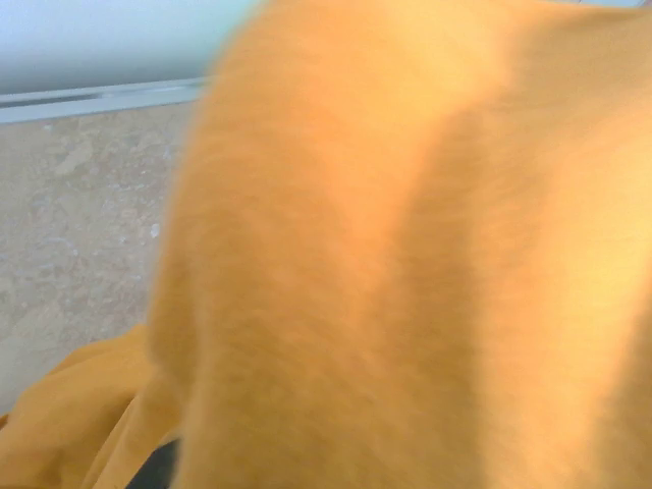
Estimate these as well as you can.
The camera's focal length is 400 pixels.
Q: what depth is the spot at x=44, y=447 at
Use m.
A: 0.220 meters or so.
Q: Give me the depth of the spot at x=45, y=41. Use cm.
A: Approximately 42.1 centimeters.
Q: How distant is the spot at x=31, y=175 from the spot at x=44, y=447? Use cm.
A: I get 24.2 centimeters.
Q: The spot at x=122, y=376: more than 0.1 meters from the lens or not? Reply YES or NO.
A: YES
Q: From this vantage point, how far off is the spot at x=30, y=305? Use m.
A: I'd estimate 0.298 meters.
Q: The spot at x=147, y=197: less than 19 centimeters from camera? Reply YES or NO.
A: NO
